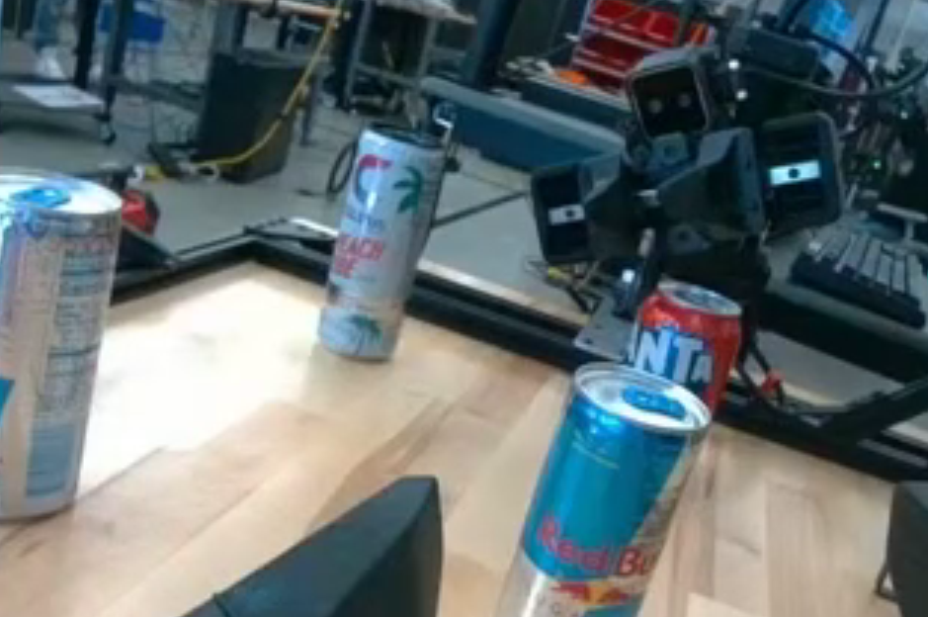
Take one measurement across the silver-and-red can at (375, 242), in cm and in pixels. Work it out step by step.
True span ≈ 5.4 cm
Edge pixels: (340, 235), (418, 252)
Span in the image = √((418 - 340)² + (252 - 235)²) = 80 px
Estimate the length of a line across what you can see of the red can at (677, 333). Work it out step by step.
True span ≈ 6.6 cm
Edge pixels: (638, 314), (733, 361)
Span in the image = √((733 - 638)² + (361 - 314)²) = 106 px
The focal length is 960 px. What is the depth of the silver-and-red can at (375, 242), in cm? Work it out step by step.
Distance from the camera = focal length × true span / span in the image = 960 × 5.4 / 80 = 64.8 cm
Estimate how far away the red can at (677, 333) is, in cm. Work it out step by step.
Distance from the camera = focal length × true span / span in the image = 960 × 6.6 / 106 = 59.8 cm
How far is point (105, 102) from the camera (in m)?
3.957
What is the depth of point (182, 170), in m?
3.736
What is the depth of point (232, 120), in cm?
392.0
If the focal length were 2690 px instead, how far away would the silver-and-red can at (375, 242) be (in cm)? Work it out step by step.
Distance from the camera = focal length × true span / span in the image = 2690 × 5.4 / 80 = 181.6 cm
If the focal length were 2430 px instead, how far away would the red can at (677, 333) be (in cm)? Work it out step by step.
Distance from the camera = focal length × true span / span in the image = 2430 × 6.6 / 106 = 151.3 cm
